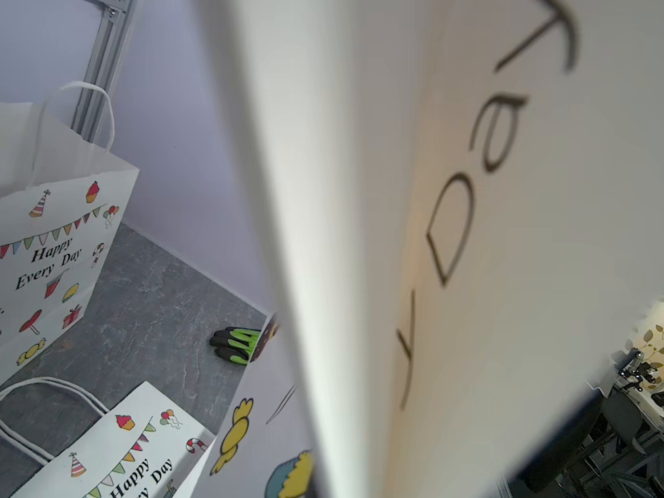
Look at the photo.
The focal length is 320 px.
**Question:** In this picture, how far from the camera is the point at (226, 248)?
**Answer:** approximately 778mm

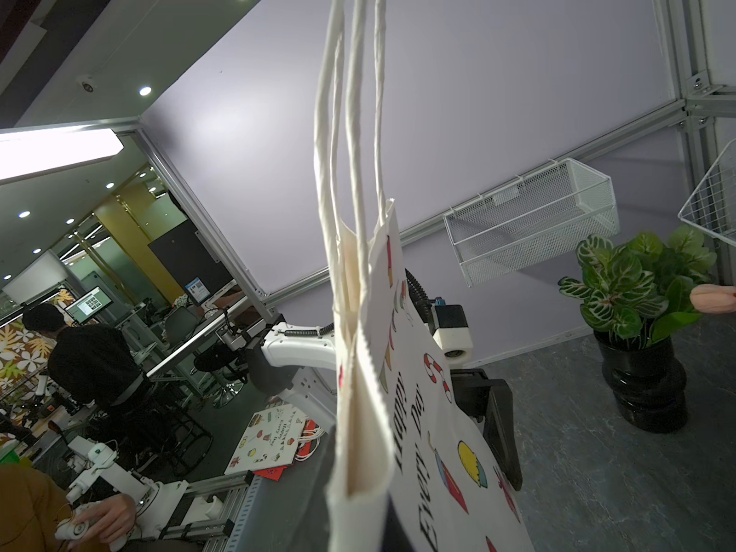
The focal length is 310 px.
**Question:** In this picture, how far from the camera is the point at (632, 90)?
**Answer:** approximately 594mm

